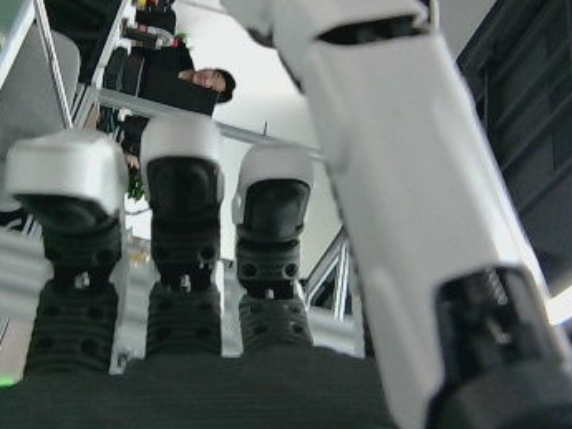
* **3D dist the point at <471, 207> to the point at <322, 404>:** 3 cm
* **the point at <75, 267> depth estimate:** 18 cm
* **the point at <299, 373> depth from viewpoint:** 11 cm
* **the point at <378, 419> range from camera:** 10 cm
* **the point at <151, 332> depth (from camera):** 19 cm
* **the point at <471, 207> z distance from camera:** 10 cm
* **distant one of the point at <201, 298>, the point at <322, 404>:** the point at <201, 298>
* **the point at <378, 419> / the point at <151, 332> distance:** 11 cm
